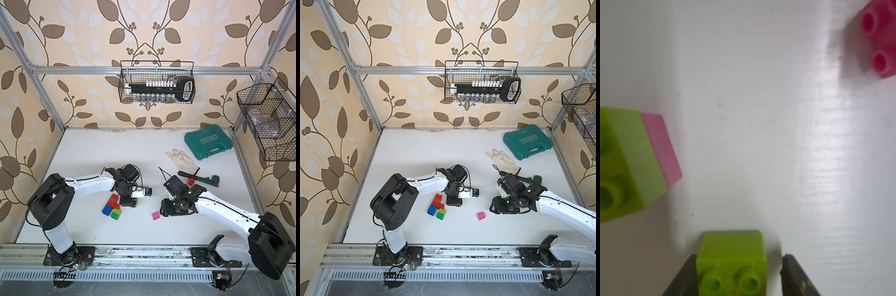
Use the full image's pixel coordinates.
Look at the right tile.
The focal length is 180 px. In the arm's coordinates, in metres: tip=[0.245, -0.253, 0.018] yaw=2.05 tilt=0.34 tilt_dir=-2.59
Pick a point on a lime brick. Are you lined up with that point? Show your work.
Lime brick: pixel (732, 280)
Where the gripper would land: (741, 263)
Gap right in the image ~ -0.004 m
Gap up in the image ~ 0.002 m
Image right, in the arm's axes = (cos(yaw), sin(yaw)) = (cos(2.05), sin(2.05)) = (-0.461, 0.887)
Image up, in the arm's axes = (-sin(yaw), cos(yaw)) = (-0.887, -0.461)
Move = gap right * image right + gap up * image up = -0.004 * (-0.461, 0.887) + 0.002 * (-0.887, -0.461) = (0.000, -0.004) m
Goal = tip + move = (0.245, -0.253) + (0.000, -0.004) = (0.245, -0.257) m
Distance to move = sqrt(0.000**2 + (-0.004)**2) = 0.004 m
Lined up (within 0.02 m)? 0.004 < 0.02, so yes
